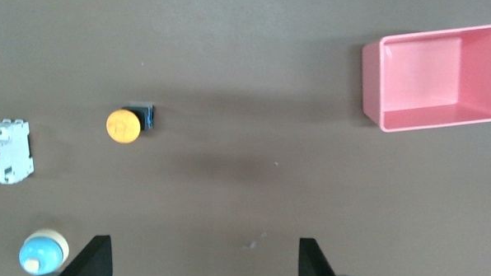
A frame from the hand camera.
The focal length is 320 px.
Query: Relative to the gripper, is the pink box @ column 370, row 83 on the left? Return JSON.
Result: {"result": false}
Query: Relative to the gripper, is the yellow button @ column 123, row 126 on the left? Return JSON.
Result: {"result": true}
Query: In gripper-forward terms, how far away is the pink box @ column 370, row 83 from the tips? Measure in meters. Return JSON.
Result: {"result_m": 0.247}
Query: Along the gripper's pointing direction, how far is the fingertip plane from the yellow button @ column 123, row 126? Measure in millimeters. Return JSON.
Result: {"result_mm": 208}
